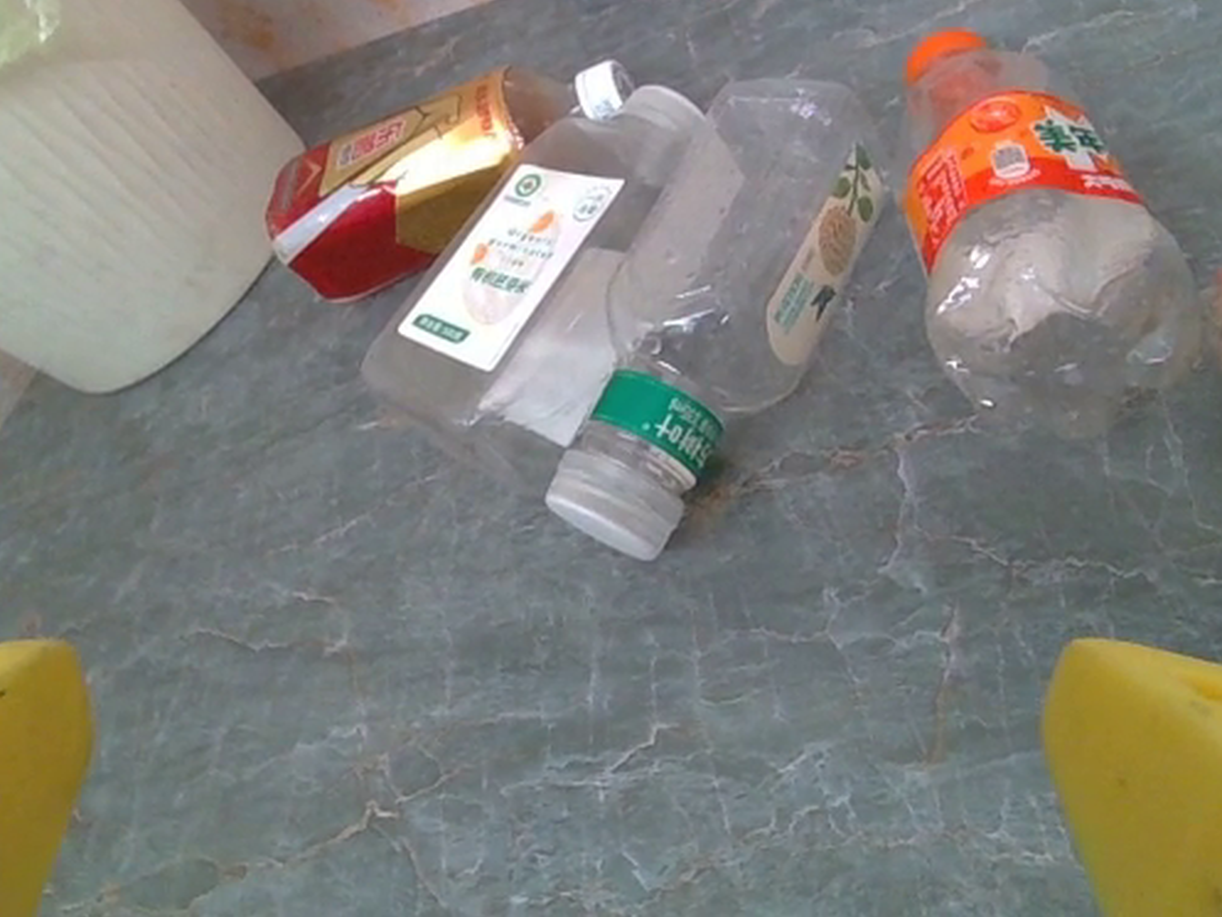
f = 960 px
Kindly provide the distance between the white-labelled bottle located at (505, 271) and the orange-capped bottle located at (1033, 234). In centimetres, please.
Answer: Best guess: 18.4 cm.
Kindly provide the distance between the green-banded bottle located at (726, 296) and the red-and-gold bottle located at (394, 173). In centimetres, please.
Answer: Best guess: 19.3 cm.
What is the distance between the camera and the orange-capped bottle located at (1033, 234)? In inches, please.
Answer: 9.4 in.
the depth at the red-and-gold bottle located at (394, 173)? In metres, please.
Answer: 0.428 m.
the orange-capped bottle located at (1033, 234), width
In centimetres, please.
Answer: About 6.4 cm.
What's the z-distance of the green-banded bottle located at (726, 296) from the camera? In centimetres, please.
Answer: It's about 29.2 cm away.
